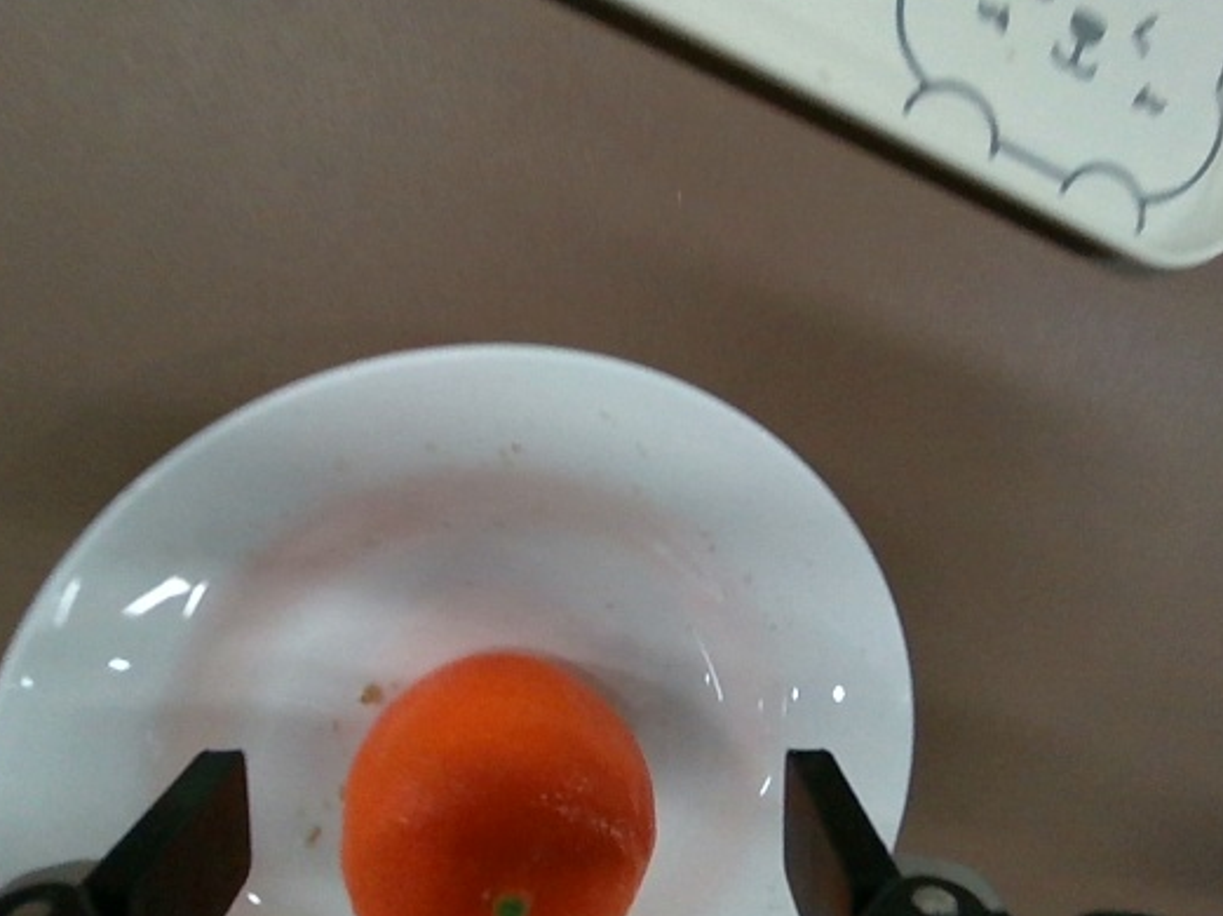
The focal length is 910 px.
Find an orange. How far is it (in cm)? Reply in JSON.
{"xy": [498, 816], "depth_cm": 18.7}
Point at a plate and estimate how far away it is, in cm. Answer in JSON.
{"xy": [522, 463], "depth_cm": 21.3}
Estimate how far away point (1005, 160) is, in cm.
24.7
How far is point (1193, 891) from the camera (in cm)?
31.9
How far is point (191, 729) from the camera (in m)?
0.22
